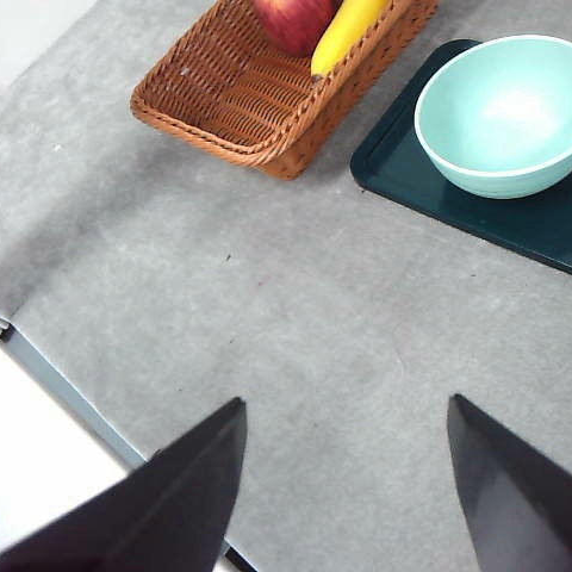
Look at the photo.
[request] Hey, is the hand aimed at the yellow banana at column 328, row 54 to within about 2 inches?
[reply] No
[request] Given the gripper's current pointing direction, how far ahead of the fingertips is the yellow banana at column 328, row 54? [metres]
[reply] 0.382 metres
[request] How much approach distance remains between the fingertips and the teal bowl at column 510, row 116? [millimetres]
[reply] 315 millimetres
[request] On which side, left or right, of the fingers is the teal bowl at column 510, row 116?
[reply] Right
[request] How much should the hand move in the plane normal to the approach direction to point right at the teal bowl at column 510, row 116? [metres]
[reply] 0.123 metres right / 0.044 metres up
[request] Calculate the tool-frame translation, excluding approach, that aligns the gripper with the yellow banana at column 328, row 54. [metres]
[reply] 0.013 metres left / 0.089 metres up
